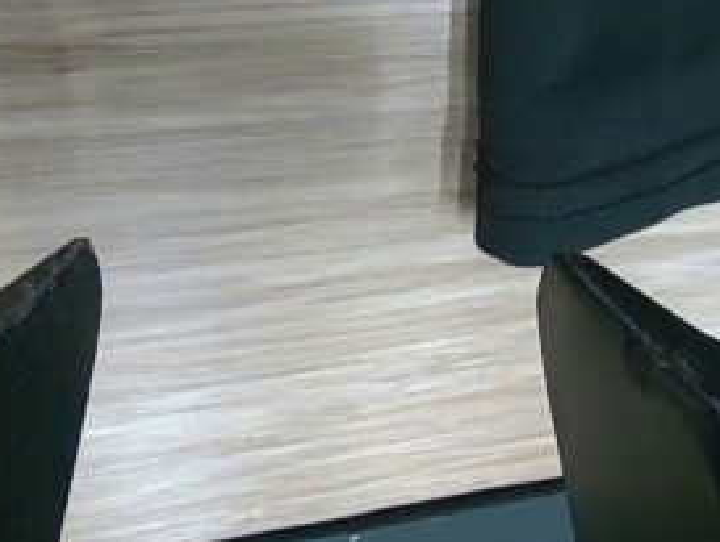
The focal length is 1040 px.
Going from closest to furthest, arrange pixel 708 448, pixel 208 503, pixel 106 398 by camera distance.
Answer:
pixel 708 448 → pixel 106 398 → pixel 208 503

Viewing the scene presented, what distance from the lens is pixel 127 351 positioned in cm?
18.7

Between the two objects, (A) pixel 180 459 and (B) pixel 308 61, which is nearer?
(B) pixel 308 61

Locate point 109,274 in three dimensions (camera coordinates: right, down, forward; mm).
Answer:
(-43, 0, 176)

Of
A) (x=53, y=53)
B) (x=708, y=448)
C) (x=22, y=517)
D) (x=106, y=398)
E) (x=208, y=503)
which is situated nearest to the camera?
(x=708, y=448)

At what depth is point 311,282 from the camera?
19.0 centimetres

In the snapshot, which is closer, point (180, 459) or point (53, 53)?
point (53, 53)

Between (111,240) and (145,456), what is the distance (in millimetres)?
51

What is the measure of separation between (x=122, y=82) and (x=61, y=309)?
4.4 centimetres

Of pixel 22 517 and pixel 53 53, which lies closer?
pixel 22 517

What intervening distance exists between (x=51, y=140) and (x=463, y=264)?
0.08 m

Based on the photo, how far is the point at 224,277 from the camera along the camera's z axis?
18.4 centimetres

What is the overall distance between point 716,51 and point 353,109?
67 millimetres

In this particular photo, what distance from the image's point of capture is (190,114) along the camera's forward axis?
16.3 cm

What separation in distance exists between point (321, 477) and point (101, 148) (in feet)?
0.30

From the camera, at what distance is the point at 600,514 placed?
4.81 inches

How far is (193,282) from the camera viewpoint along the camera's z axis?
0.599ft

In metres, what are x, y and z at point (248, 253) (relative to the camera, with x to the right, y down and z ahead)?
(-0.020, -0.003, 0.182)

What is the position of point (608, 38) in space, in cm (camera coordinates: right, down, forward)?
(4.2, -4.0, 17.3)

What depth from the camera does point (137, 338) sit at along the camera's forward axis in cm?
18.6

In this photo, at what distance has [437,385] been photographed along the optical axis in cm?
21.6

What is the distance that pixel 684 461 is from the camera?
9.4cm

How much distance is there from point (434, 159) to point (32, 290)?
3.21 inches
